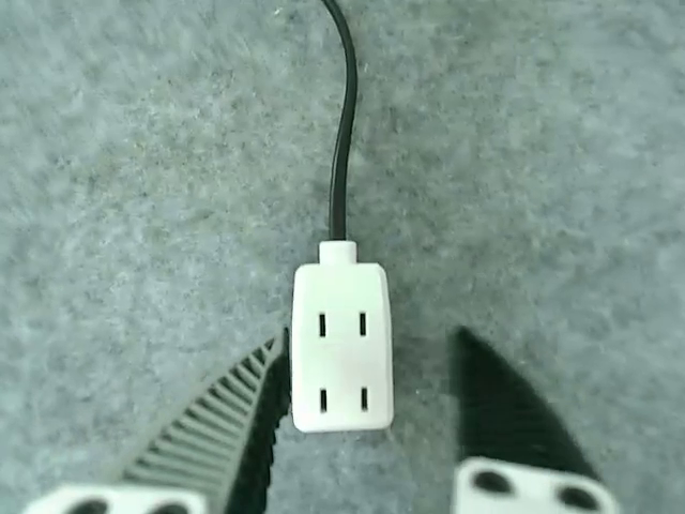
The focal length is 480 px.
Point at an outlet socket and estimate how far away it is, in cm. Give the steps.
Position in the image: (343, 347)
Edges: (338, 241), (343, 429)
Apparent span = √((343 - 338)² + (429 - 241)²) = 188 px
True span ≈ 5.5 cm
Distance from the camera = focal length · true span / apparent span = 480 · 5.5 / 188 = 14.0 cm
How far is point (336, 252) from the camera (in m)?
0.147
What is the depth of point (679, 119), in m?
0.168
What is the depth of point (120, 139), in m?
0.162
